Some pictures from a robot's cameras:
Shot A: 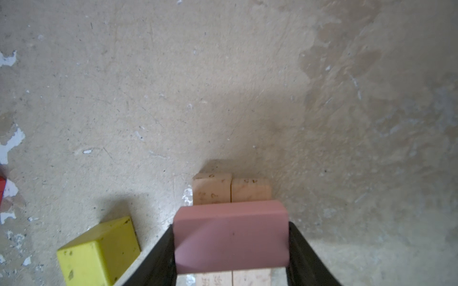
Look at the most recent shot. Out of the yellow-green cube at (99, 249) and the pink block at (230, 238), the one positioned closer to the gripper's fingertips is the pink block.
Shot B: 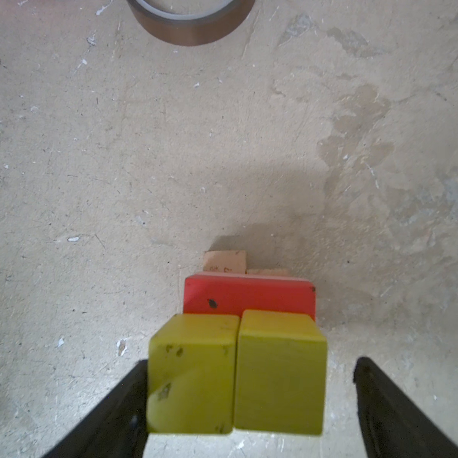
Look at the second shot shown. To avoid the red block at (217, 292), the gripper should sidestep right.
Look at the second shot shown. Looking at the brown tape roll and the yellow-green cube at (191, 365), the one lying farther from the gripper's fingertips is the brown tape roll.
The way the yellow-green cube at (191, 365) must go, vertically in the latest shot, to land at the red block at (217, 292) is up.
